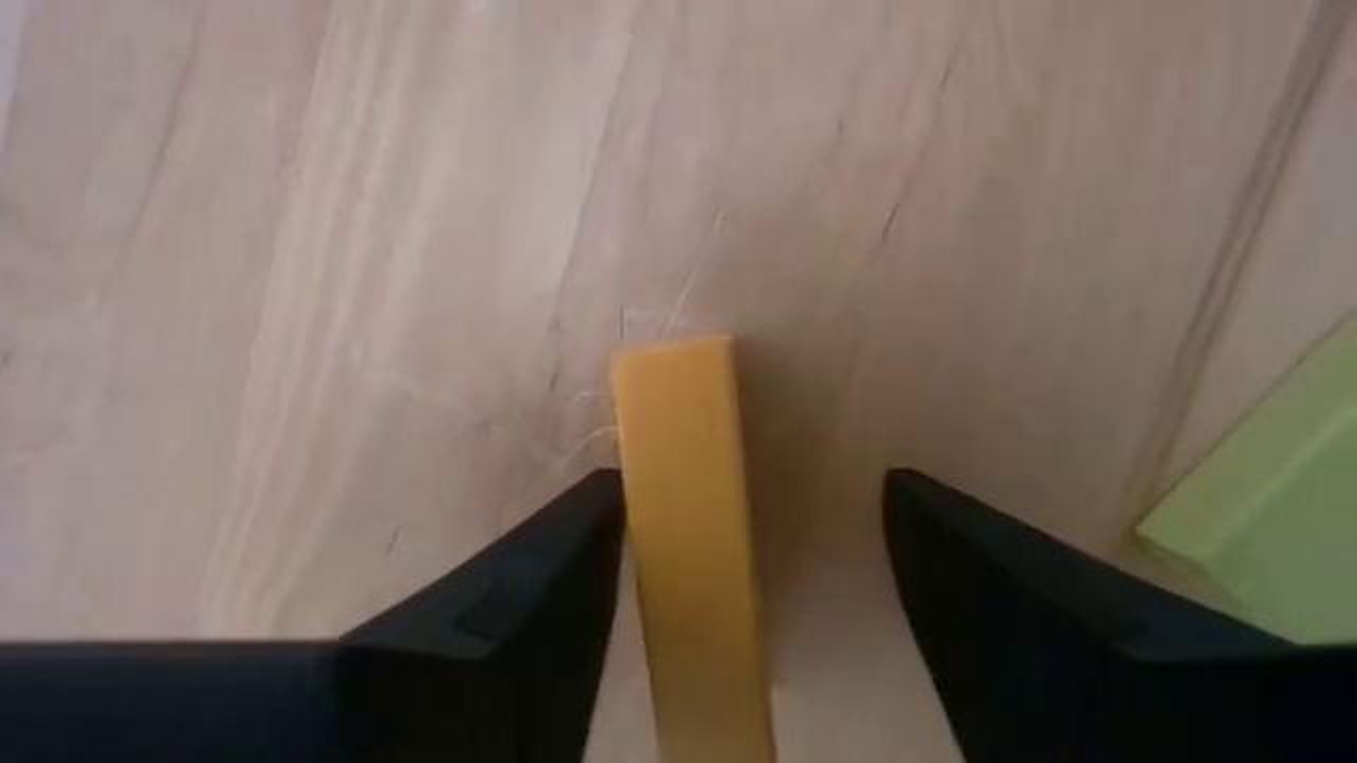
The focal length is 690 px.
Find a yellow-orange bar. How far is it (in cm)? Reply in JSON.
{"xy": [690, 554], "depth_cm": 8.4}
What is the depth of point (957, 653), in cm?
8.0
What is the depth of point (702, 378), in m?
0.083
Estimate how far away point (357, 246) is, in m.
0.106
